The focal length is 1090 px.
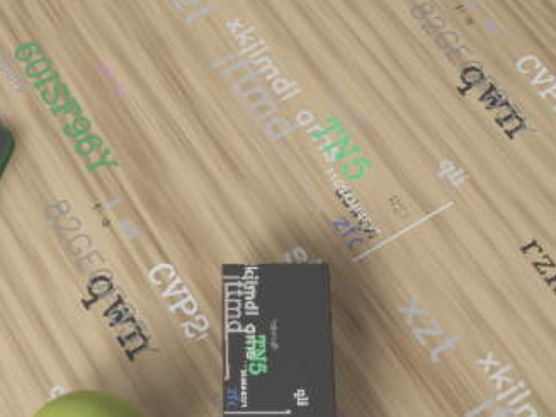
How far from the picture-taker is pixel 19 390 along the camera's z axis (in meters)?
0.512

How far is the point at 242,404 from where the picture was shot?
1.557 ft

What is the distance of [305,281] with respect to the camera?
501mm

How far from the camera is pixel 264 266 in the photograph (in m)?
0.504

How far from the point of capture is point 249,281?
0.500 m

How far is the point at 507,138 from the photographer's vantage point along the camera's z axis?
1.903ft
